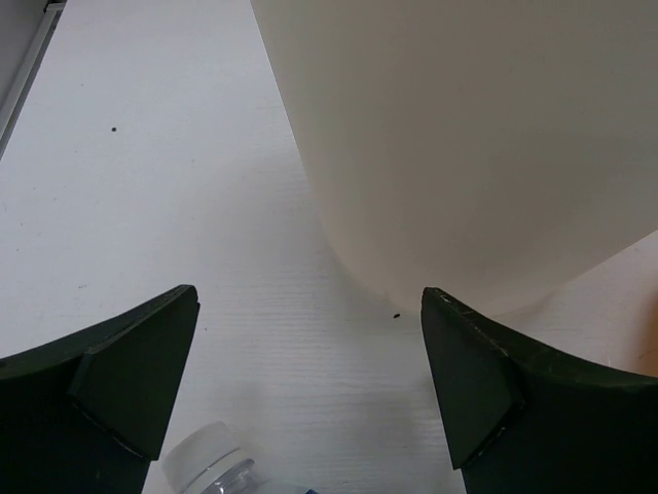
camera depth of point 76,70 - 33.7cm.
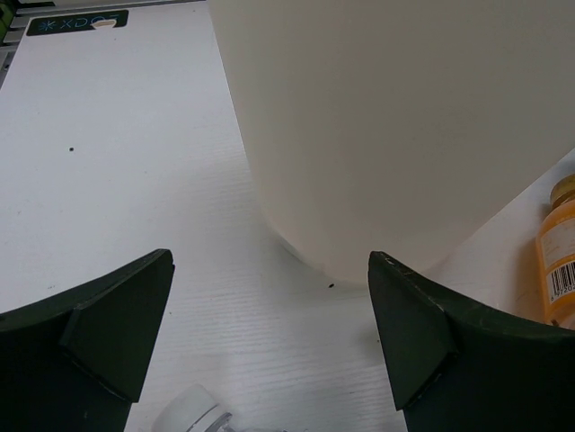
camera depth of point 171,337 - 22.0cm.
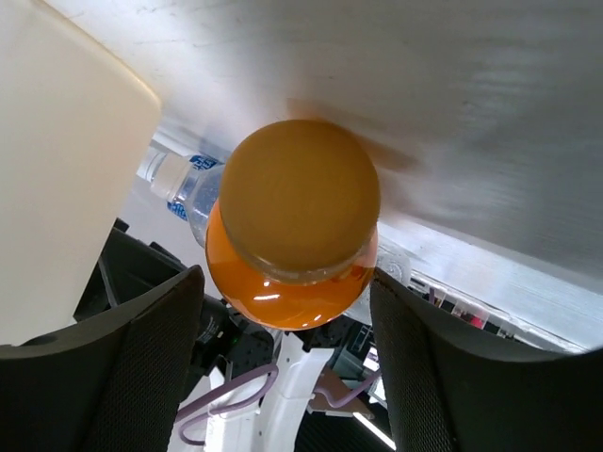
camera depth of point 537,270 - 13.4cm.
